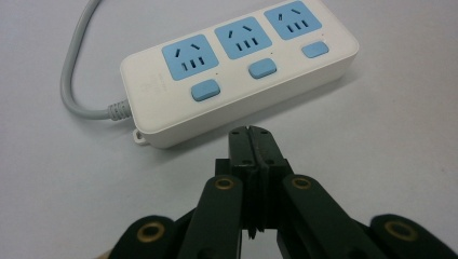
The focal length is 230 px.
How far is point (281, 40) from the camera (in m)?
0.170
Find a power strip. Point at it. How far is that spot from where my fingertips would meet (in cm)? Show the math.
Where the fingertips would meet: at (250, 143), depth ≈ 11.2 cm
Power strip: at (215, 75), depth ≈ 16.0 cm
Ahead = object depth - fingertip depth = 16.0 - 11.2 = 4.8 cm
Right of the fingertips ≈ -1.9 cm
Down from the fingertips ≈ -4.4 cm
Straight-line distance = √(ahead² + right² + down²) = √(4.8² + (-1.9)² + (-4.4)²) = 6.8 cm
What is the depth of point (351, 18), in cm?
21.7
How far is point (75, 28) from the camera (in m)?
0.227
